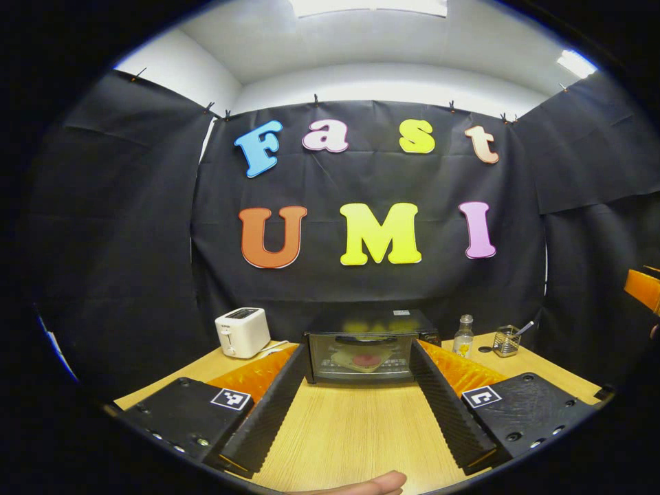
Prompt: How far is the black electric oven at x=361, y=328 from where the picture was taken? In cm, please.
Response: 47.6 cm

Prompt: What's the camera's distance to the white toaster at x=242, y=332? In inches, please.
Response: 23.4 in

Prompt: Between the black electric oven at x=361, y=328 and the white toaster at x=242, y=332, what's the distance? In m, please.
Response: 0.376 m

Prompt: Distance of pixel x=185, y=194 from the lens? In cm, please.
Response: 82.9 cm

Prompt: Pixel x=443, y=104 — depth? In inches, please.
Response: 32.6 in

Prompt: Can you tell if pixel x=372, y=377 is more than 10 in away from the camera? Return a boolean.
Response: true

